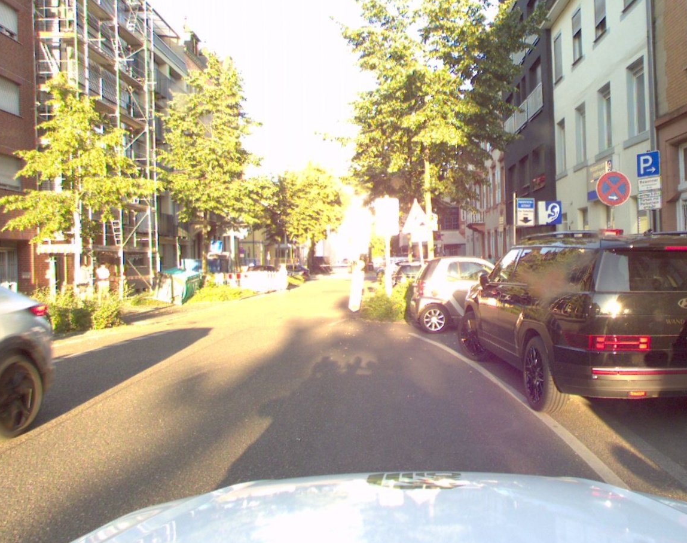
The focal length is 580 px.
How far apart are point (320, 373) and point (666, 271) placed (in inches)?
171

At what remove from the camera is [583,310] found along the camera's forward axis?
15.2 feet

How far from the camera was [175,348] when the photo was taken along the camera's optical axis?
35.3 ft

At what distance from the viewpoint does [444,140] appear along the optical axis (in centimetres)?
1506

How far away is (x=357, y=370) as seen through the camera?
7844 millimetres

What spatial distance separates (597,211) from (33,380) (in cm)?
1562

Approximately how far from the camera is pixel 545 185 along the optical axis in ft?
72.3

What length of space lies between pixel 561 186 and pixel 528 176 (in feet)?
16.7

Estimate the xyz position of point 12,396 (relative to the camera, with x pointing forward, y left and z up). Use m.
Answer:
(5.68, 2.95, -1.11)

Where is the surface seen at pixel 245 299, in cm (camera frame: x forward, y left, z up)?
(2649, 416, -119)

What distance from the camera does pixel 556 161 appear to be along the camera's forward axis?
21.0 m

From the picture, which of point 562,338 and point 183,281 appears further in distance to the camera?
point 183,281

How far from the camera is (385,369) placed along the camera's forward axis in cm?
779

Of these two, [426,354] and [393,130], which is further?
[393,130]

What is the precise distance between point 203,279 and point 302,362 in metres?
19.0

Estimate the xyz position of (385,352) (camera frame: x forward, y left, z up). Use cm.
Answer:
(925, -72, -126)

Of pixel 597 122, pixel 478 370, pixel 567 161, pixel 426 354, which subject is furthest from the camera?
pixel 567 161

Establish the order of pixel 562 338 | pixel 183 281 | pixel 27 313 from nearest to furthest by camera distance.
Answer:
1. pixel 562 338
2. pixel 27 313
3. pixel 183 281

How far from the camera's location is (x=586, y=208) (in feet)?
60.4

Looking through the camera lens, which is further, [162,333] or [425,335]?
[162,333]

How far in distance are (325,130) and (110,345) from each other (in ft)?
30.0

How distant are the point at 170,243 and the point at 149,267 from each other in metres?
8.34

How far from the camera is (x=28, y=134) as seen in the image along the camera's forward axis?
2342cm
